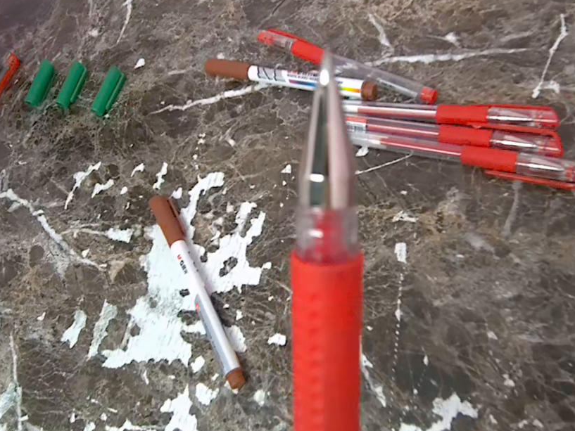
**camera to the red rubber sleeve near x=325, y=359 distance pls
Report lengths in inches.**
Approximately 3.3 inches.

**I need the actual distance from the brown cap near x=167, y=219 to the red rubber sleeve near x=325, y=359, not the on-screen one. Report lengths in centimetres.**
Estimated: 26.4 centimetres.

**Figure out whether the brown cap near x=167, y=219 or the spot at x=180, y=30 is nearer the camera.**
The brown cap near x=167, y=219, it seems.

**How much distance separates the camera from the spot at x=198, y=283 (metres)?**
Roughly 0.301 metres.

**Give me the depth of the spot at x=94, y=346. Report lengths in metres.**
It's roughly 0.333 metres from the lens.

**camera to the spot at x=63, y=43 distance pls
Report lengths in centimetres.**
That's 48.1 centimetres.

